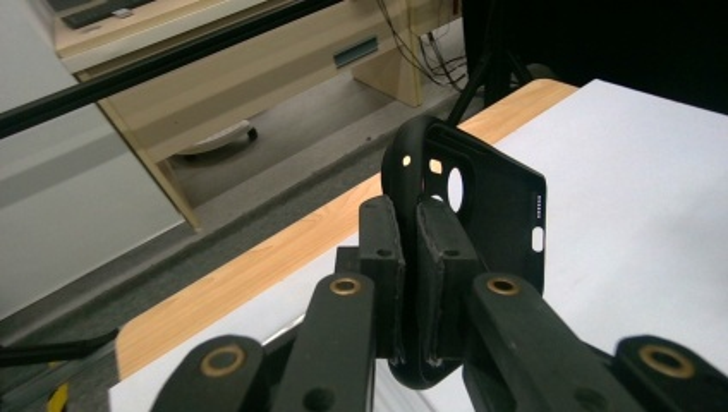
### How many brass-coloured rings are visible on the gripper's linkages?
Four

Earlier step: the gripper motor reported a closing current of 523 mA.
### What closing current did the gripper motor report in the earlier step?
523 mA

### If I'm looking through this camera, how far away is the spot at pixel x=313, y=179? Tell me briefly.
The camera is 158 centimeters from the spot at pixel x=313, y=179.

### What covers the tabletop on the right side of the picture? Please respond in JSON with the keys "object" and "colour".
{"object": "sheet", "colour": "white"}

### Tell which is farther away: the spot at pixel x=445, y=114 or the spot at pixel x=459, y=157. Tell me briefly.
The spot at pixel x=445, y=114, it's more distant.

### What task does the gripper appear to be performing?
Grasping a phone case

### Compute the depth of the case at pixel x=479, y=213 in camera coordinates. Tell me briefly.
That's 18 centimeters.

### For this photo, is the spot at pixel x=232, y=96 or the spot at pixel x=596, y=50 closer to the camera? Tell me briefly.
The spot at pixel x=596, y=50 is the nearer one.

